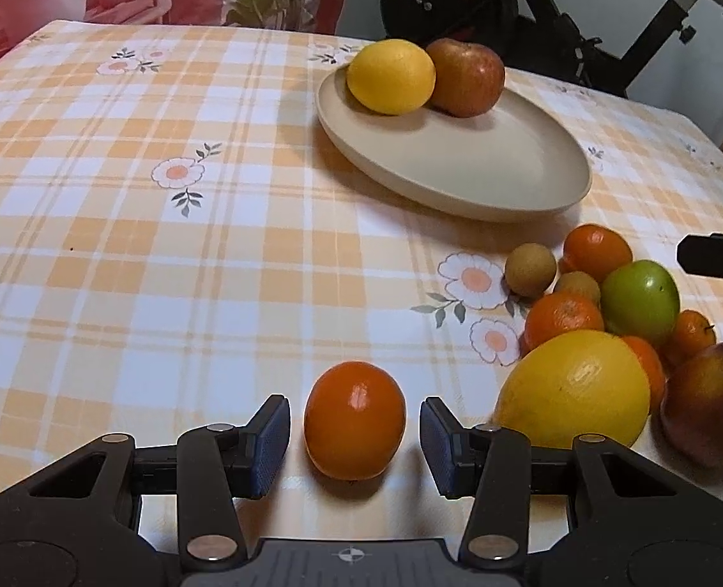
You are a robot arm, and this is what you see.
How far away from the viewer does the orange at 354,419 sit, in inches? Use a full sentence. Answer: The orange at 354,419 has a depth from the camera of 5.5 inches.
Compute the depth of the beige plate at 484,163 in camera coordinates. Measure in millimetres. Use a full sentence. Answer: Measured from the camera, the beige plate at 484,163 is 318 millimetres away.
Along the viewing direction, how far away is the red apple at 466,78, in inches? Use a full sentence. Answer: Looking through the camera, the red apple at 466,78 is about 12.6 inches away.
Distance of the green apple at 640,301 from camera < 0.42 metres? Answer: yes
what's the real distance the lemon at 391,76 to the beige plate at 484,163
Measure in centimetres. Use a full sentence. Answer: The direct distance between the lemon at 391,76 and the beige plate at 484,163 works out to 8.7 centimetres.
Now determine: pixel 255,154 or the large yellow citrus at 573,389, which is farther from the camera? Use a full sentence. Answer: Of pixel 255,154 and the large yellow citrus at 573,389, the more distant from the viewpoint is pixel 255,154.
